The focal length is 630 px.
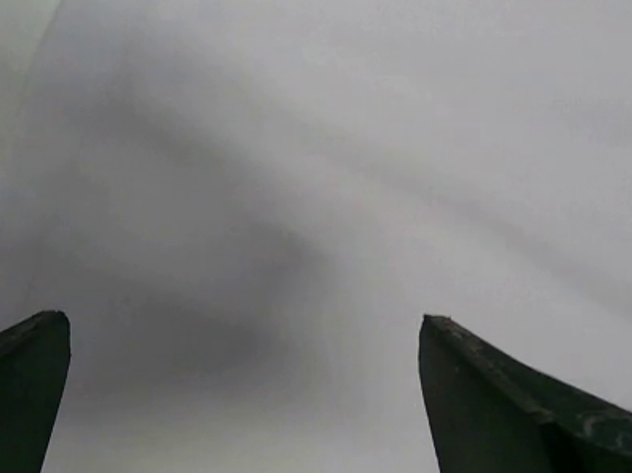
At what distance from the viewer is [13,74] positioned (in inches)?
6.58

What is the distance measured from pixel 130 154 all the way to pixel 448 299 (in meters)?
0.118

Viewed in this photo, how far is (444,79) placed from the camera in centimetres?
20.0

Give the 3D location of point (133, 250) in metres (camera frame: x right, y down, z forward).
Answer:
(-0.056, 0.004, 0.189)

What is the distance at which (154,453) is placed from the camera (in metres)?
0.210

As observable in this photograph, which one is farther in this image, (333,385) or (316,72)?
(333,385)

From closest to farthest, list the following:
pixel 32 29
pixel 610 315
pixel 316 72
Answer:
pixel 32 29 < pixel 316 72 < pixel 610 315

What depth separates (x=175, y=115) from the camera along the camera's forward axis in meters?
0.182

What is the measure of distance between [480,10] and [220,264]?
4.39 inches

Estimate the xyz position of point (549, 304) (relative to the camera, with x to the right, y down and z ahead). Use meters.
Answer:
(0.084, 0.025, 0.234)

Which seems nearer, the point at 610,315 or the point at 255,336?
the point at 255,336

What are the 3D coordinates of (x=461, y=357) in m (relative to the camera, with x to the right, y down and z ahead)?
(0.027, 0.022, 0.117)

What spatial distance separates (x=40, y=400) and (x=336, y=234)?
107 mm

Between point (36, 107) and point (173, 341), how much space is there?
0.272ft

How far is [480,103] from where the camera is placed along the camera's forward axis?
205 mm

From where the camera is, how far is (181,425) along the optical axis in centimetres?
21.0

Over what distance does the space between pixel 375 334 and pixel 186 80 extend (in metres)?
0.106

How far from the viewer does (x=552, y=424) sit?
0.083 metres

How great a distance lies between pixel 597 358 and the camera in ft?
0.811

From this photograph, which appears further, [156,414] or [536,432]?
[156,414]

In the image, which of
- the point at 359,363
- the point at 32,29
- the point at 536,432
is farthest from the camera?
the point at 359,363

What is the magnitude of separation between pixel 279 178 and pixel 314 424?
9.0cm

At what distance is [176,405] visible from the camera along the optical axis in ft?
0.681
